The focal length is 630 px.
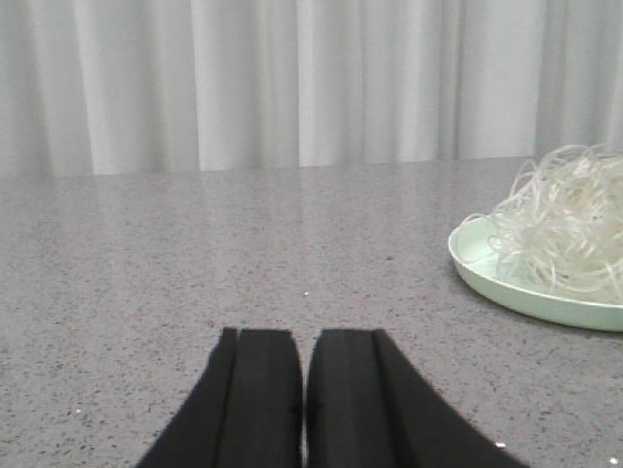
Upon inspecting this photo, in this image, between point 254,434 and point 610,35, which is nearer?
point 254,434

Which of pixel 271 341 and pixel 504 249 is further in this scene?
pixel 504 249

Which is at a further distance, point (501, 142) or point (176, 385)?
point (501, 142)

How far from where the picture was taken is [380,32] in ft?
2.535

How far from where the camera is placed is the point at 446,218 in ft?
1.872

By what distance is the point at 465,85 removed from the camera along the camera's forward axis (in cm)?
80.7

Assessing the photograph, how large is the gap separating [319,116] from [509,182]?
244 millimetres

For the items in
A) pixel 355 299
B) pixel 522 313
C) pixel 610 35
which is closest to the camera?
pixel 522 313

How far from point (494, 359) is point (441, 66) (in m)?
0.530

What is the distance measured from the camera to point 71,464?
26.5 centimetres

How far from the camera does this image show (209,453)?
7.9cm

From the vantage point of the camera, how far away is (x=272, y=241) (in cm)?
52.7

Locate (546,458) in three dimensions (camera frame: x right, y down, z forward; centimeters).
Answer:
(9.6, 9.1, 25.9)

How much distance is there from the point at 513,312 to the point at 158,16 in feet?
1.860

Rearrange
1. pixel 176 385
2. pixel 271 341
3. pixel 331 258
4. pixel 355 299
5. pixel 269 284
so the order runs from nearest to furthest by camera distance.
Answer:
1. pixel 271 341
2. pixel 176 385
3. pixel 355 299
4. pixel 269 284
5. pixel 331 258

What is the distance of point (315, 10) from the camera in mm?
736

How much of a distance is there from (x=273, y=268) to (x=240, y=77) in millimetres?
379

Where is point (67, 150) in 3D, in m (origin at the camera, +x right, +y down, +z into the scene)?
(-0.310, -0.106, 0.797)

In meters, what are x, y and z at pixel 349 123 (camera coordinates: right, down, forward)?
(0.048, -0.141, 0.803)

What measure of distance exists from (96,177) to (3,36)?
194 mm

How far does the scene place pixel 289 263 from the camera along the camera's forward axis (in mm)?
477

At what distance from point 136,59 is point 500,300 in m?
0.563

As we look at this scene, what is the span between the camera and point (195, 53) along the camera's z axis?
2.469 feet
